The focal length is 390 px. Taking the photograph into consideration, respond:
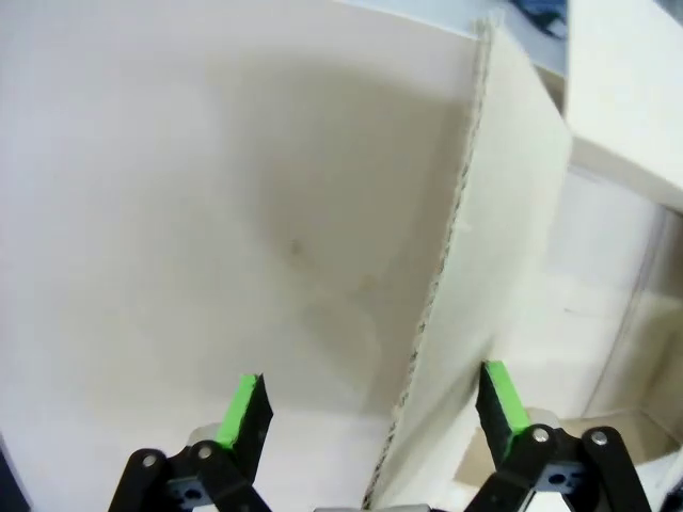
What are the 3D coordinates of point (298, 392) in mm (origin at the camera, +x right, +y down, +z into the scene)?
(-34, 102, 290)

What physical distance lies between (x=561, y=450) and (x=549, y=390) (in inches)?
11.63

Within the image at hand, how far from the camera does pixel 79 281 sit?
240 mm

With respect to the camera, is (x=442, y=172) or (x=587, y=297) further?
(x=587, y=297)

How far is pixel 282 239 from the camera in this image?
10.03 inches

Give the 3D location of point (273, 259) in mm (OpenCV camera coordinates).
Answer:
(-45, -1, 258)

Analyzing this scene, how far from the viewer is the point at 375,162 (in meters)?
0.249

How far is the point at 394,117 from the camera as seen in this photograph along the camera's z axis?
0.242 m

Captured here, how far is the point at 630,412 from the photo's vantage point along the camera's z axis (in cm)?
36.3

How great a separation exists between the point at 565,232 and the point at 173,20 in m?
0.333

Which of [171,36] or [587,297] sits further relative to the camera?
[587,297]

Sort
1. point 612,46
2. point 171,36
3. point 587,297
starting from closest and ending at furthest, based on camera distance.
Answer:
point 612,46 → point 171,36 → point 587,297

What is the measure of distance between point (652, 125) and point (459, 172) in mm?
140

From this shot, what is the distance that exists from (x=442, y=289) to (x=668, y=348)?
0.458 metres

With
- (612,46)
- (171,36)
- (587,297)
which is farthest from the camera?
(587,297)

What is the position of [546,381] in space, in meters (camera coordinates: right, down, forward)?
(0.200, 0.116, 0.328)

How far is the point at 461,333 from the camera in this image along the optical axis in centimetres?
12.3

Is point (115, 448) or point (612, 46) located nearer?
point (612, 46)

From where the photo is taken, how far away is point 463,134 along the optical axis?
25.2cm

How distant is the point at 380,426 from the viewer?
0.313m

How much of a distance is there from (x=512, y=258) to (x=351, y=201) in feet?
0.448

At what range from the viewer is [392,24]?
22.4 centimetres

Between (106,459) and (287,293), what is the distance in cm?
24.7
